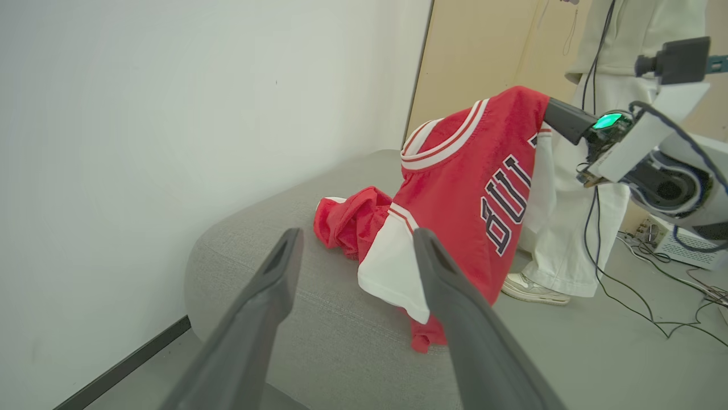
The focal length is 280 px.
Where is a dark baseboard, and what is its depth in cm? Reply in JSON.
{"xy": [89, 393], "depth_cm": 49.6}
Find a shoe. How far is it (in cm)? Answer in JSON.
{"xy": [519, 288], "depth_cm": 95.3}
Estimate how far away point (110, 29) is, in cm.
36.3
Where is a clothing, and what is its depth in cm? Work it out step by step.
Location: (468, 152)
Opposite edges: (363, 289), (550, 132)
Size in the image = √((550 - 363)² + (289 - 132)²) = 244 px
Real size ≈ 26.6 cm
Depth = focal length · real size / size in the image = 280 · 26.6 / 244 = 30.5 cm
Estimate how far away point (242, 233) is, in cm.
51.3
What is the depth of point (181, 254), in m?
0.608
